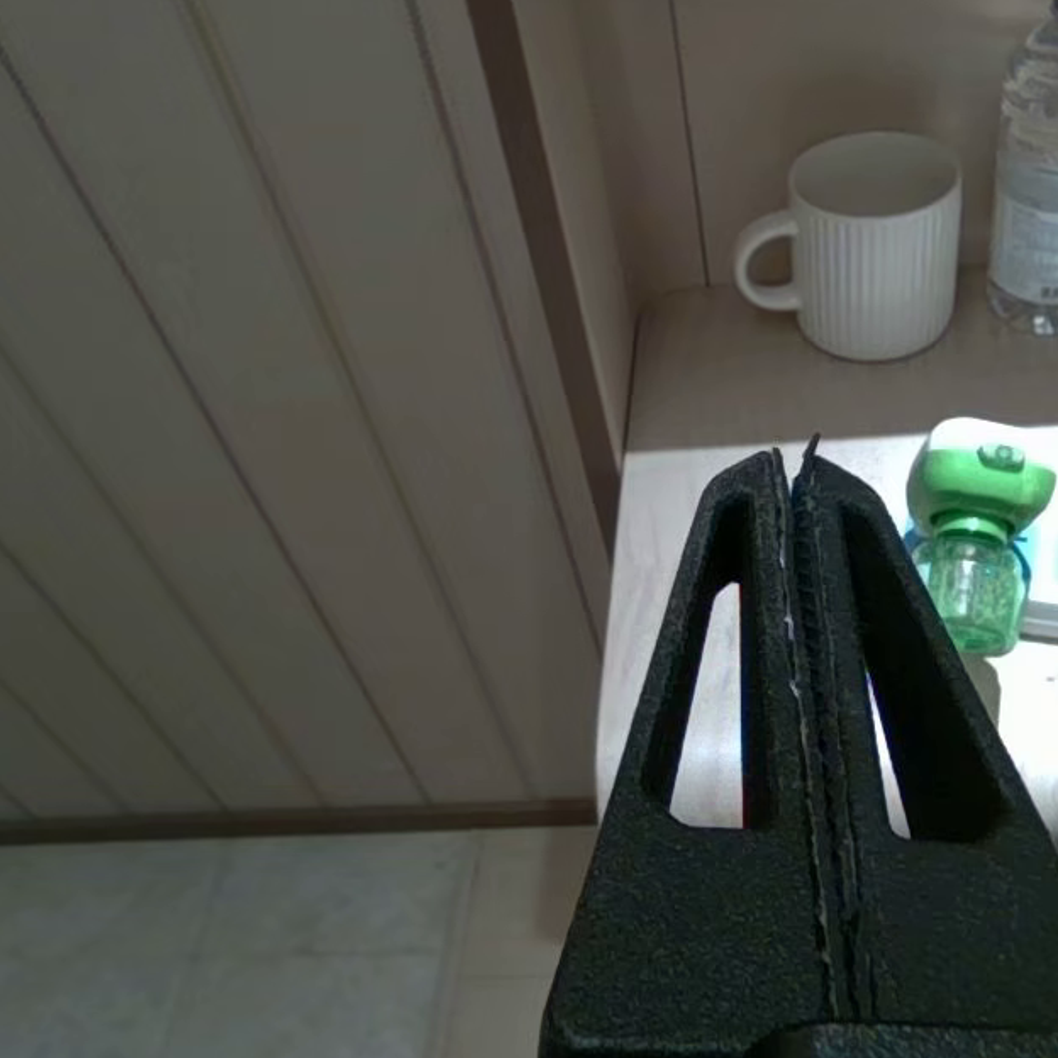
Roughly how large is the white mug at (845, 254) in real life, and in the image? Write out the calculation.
Actual span ≈ 12.1 cm
Edges: (839, 357), (854, 133)
Span in the image = √((854 - 839)² + (357 - 133)²) = 225 px
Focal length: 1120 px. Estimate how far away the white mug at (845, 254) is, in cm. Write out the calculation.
Depth = focal length × actual span / span in the image = 1120 × 12.1 / 225 = 60.2 cm
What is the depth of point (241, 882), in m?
1.339
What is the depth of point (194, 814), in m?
1.366
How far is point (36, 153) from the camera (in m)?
0.705
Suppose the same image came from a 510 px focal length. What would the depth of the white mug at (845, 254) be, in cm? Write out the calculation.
Depth = focal length × actual span / span in the image = 510 × 12.1 / 225 = 27.4 cm
